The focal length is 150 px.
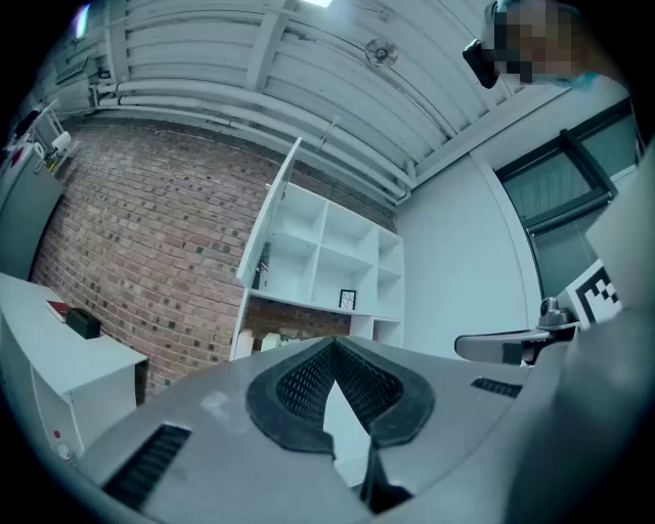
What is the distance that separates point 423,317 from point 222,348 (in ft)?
4.777

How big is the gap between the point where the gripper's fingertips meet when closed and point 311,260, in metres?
0.738

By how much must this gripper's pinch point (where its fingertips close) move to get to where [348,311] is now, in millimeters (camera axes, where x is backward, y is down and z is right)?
(-677, 208, 88)

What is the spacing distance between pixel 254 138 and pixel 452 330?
2.291m

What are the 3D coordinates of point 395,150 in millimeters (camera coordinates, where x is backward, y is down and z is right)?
(-1387, -1203, 705)

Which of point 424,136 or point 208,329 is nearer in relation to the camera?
point 208,329

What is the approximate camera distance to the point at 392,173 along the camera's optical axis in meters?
1.256

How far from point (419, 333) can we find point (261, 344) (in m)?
1.206

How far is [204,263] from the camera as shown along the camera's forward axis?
2.482 feet

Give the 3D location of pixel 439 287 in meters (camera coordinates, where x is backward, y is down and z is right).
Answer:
(-1.105, 0.206, 0.895)

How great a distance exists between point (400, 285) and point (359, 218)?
0.571m

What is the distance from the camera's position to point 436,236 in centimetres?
124.6

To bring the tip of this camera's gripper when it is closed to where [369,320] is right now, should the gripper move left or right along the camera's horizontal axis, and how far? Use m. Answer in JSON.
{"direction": "right", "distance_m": 0.226}

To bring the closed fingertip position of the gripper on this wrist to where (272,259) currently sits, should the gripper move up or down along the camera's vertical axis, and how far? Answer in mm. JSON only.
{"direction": "up", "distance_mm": 69}

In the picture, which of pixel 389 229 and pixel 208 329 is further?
pixel 389 229

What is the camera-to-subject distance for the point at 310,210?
39.31 inches

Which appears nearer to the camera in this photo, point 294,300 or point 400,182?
point 294,300

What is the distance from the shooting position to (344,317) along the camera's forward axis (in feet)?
3.614

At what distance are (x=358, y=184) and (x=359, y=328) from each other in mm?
1422

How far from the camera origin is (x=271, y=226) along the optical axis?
710 millimetres

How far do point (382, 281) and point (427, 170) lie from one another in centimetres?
128.4

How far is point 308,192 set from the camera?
867 millimetres

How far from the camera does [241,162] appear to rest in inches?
40.02

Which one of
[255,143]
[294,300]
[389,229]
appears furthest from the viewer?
[389,229]

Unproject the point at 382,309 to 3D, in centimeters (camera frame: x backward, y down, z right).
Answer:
(-110.2, 35.9, 39.1)

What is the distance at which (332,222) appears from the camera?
1.099 meters

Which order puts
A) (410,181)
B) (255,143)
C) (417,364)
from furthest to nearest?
(410,181) > (255,143) > (417,364)
